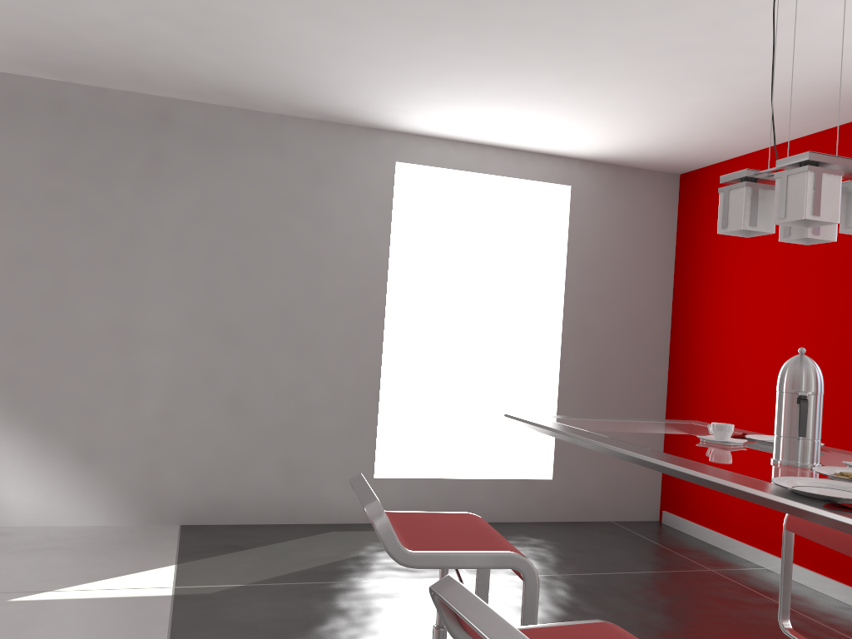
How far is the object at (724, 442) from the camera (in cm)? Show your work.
Opposite edges: (695, 435), (747, 441)
Real size ≈ 15.3 cm
Size in pixels = sqrt((747 - 695)^2 + (441 - 435)^2) = 52 px
Focal length ≈ 740 px
Depth = focal length * real size / size in pixels = 740 * 15.3 / 52 = 217.7 cm
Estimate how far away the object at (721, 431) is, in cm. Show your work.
Opposite edges: (708, 428), (734, 428)
Real size ≈ 7.7 cm
Size in pixels = 734 - 708 = 26 px
Depth = focal length * real size / size in pixels = 740 * 7.7 / 26 = 219.2 cm
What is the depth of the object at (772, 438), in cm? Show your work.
Opposite edges: (745, 436), (823, 445)
Real size ≈ 23.7 cm
Size in pixels = sqrt((823 - 745)^2 + (445 - 436)^2) = 79 px
Depth = focal length * real size / size in pixels = 740 * 23.7 / 79 = 222.0 cm
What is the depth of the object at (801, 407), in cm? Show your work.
Opposite edges: (802, 347), (796, 466)
Real size ≈ 29.1 cm
Size in pixels = sqrt((802 - 796)^2 + (466 - 347)^2) = 119 px
Depth = focal length * real size / size in pixels = 740 * 29.1 / 119 = 181.0 cm
